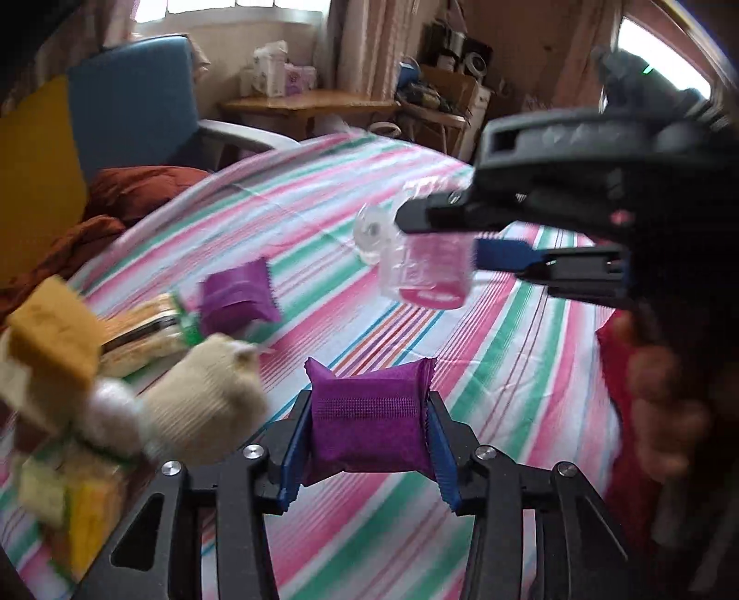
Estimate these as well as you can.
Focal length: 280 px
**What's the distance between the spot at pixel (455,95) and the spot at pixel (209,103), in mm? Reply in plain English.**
The actual distance between the spot at pixel (455,95) and the spot at pixel (209,103) is close to 1457 millimetres.

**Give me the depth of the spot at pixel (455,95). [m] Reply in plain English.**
The spot at pixel (455,95) appears at a camera distance of 1.32 metres.

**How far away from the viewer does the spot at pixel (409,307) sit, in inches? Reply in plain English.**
Seen from the camera, the spot at pixel (409,307) lies at a depth of 9 inches.

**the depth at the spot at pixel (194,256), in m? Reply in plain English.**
The camera sees the spot at pixel (194,256) at a depth of 0.23 metres.

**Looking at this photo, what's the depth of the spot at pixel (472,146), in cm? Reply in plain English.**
In camera coordinates, the spot at pixel (472,146) has a depth of 169 centimetres.

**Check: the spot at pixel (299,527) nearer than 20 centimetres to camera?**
yep

